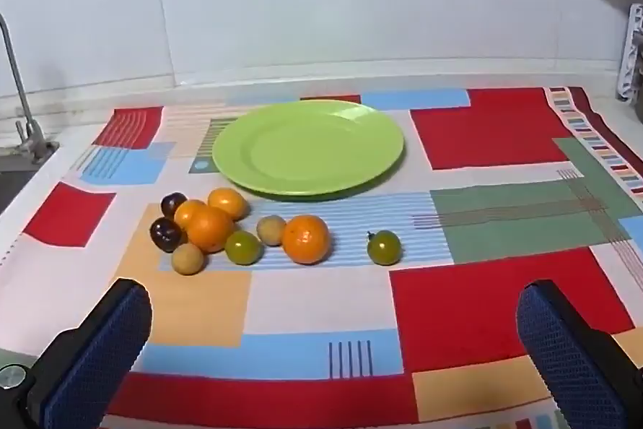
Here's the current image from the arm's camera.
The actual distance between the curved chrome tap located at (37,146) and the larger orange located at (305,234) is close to 480 millimeters.
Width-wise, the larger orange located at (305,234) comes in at 40 millimeters.
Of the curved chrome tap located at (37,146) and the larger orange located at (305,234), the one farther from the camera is the curved chrome tap.
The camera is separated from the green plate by 528 millimeters.
